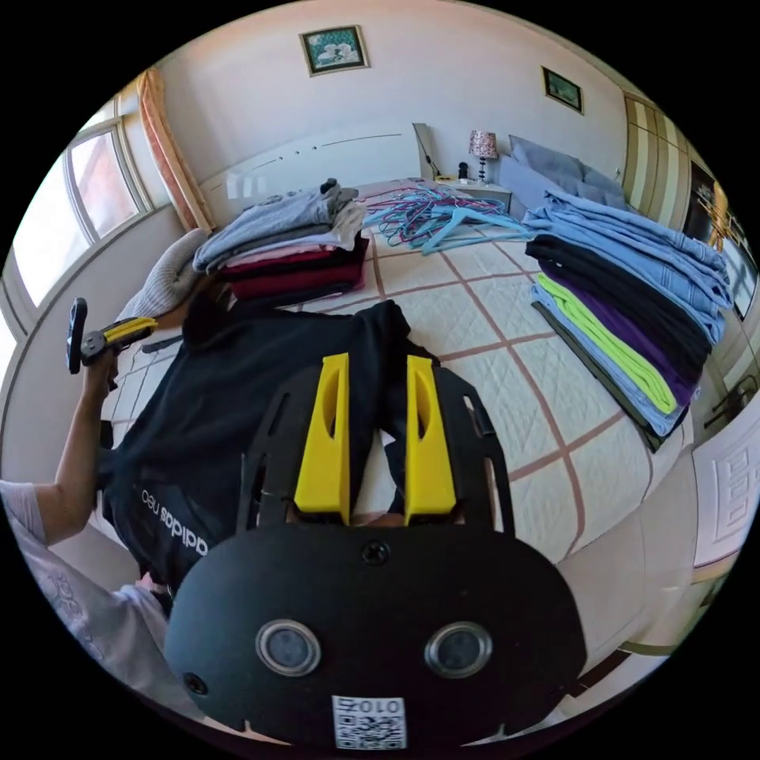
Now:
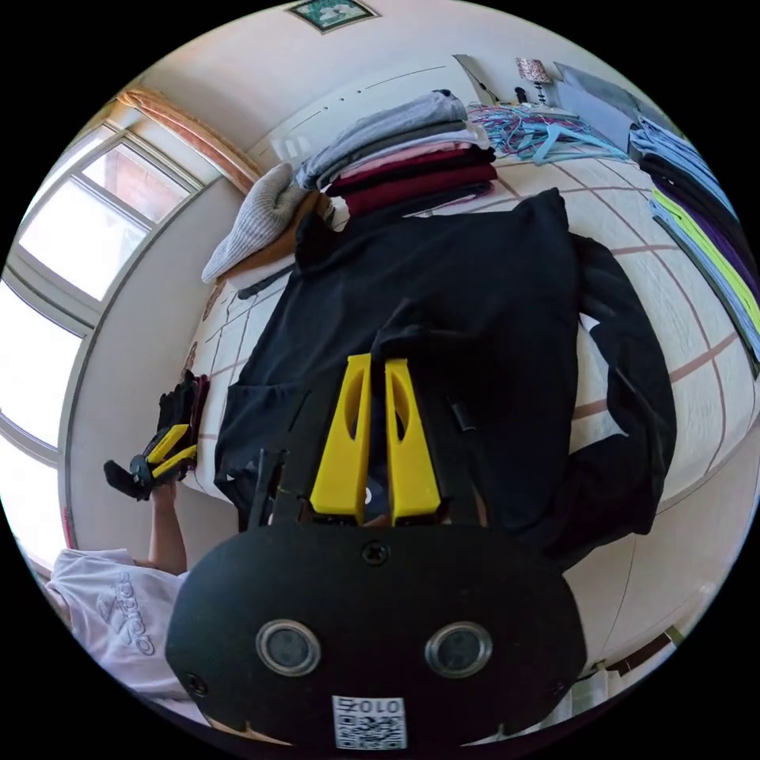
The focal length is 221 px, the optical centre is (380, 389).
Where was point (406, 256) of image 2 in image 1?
[258, 355]
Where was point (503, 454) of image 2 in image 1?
hidden
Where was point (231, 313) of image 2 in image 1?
[135, 363]
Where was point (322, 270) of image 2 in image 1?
[202, 350]
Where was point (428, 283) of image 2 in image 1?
[264, 388]
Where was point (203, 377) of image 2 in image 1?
[107, 422]
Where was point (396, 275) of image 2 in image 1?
[245, 374]
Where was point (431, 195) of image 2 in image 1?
[302, 291]
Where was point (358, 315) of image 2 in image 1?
[212, 407]
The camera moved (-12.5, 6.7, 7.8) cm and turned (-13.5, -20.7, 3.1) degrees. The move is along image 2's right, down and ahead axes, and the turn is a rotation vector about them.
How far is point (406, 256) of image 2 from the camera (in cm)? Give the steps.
In image 1: (258, 355)
Lens distortion: too large to triangulate
Depth by eye ~ 31.0 cm
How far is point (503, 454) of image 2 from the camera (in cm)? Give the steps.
In image 1: hidden, so can't triangulate
Depth by eye ~ 18.5 cm
